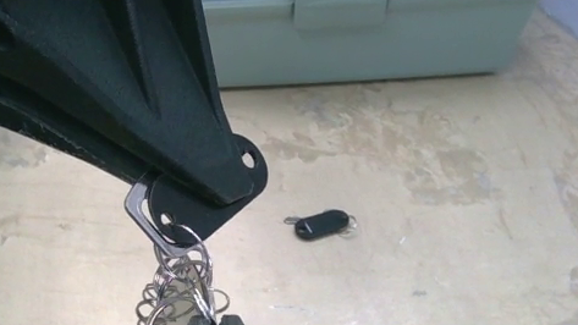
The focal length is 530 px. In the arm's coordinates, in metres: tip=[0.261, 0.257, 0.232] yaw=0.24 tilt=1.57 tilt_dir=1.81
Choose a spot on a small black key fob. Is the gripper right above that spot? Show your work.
Small black key fob: at (326, 224)
Going straight down, the gripper lands: below the image
Offset right in the image ≈ 0.079 m
Offset up in the image ≈ 0.223 m
Image right, in the arm's axes = (cos(yaw), sin(yaw)) = (cos(0.24), sin(0.24)) = (0.971, 0.238)
Image up, in the arm's axes = (-sin(yaw), cos(yaw)) = (-0.238, 0.971)
Move = offset right * image right + offset up * image up = 0.079 * (0.971, 0.238) + 0.223 * (-0.238, 0.971) = (0.024, 0.235) m
Goal = tip + move = (0.261, 0.257) + (0.024, 0.235) = (0.285, 0.492) m
Distance to move = sqrt(0.024^2 + 0.235^2) = 0.236 m
Lined up (within 0.02 m)? 0.236 >= 0.02, so no
